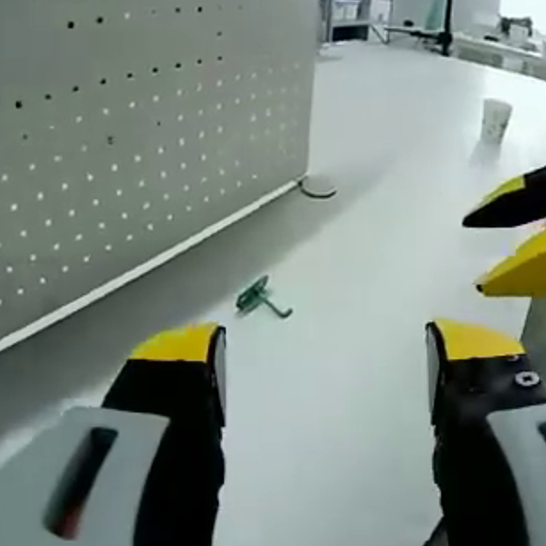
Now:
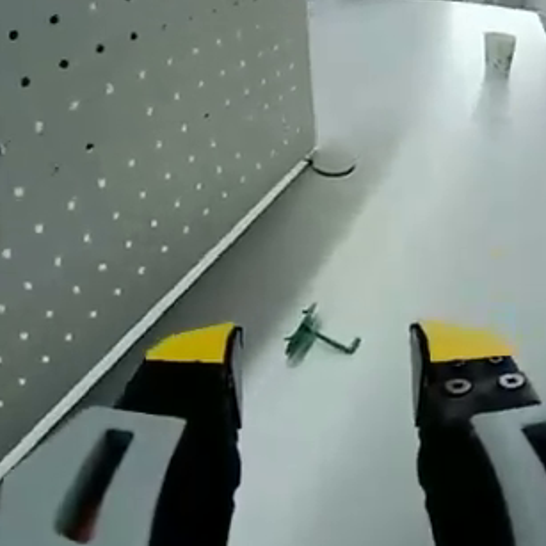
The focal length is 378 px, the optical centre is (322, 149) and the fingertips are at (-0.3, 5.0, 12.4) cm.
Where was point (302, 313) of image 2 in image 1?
[255, 281]
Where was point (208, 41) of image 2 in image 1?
[229, 77]
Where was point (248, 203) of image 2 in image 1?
[235, 205]
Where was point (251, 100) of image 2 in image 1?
[255, 125]
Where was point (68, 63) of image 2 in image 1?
[107, 81]
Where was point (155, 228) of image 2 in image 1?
[146, 210]
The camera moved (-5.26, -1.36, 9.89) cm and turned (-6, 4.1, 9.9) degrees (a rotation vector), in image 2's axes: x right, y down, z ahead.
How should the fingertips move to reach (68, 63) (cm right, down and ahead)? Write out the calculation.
Same point in image 1: (107, 81)
Lens distortion: too large to triangulate
Depth by eye ≈ 16.7 cm
Right of the camera ≈ -13.8 cm
Down from the camera ≈ -4.7 cm
From the fingertips = (right, down, depth) - fingertips = (-13.8, -4.7, 16.7) - (-0.3, 5.0, 12.4) = (-13.5, -9.7, 4.3) cm
Between the fingers? no
